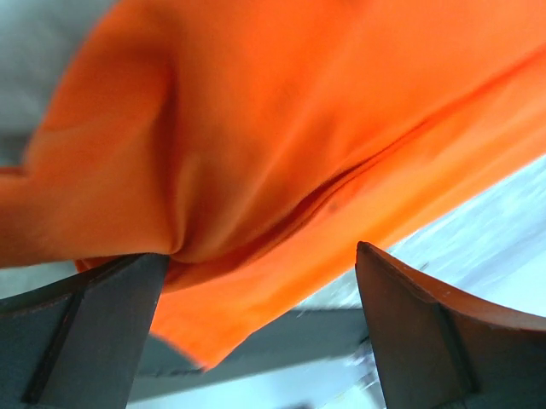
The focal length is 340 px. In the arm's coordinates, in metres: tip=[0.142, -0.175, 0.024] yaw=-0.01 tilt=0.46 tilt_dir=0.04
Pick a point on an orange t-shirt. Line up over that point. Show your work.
Orange t-shirt: at (281, 128)
Going straight down, the gripper lands at: (251, 233)
Offset right in the picture ≈ 0.015 m
Offset up in the picture ≈ 0.050 m
Picture right, in the arm's axes = (cos(yaw), sin(yaw)) = (cos(-0.01), sin(-0.01)) = (1.000, -0.010)
Picture up, in the arm's axes = (-sin(yaw), cos(yaw)) = (0.010, 1.000)
Move = offset right * picture right + offset up * picture up = 0.015 * (1.000, -0.010) + 0.050 * (0.010, 1.000) = (0.015, 0.050) m
Goal = tip + move = (0.142, -0.175) + (0.015, 0.050) = (0.157, -0.125) m
Length of the move = sqrt(0.015^2 + 0.050^2) = 0.052 m
Lined up before the move (within 0.02 m)? 0.052 >= 0.02, so no
